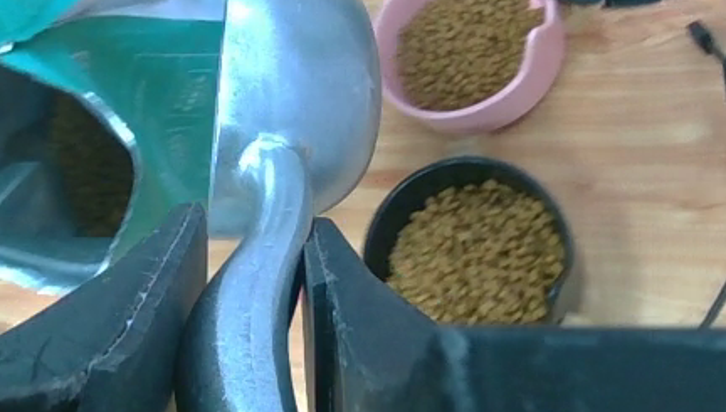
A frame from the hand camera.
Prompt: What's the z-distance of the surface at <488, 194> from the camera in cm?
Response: around 45.1cm

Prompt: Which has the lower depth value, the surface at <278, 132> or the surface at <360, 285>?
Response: the surface at <360, 285>

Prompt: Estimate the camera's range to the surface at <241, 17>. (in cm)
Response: around 15.2cm

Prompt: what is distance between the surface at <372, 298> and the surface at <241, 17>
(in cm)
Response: around 8.1cm

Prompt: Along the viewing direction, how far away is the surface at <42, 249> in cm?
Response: around 30.4cm

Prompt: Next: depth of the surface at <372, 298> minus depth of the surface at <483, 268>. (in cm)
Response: around -32.5cm

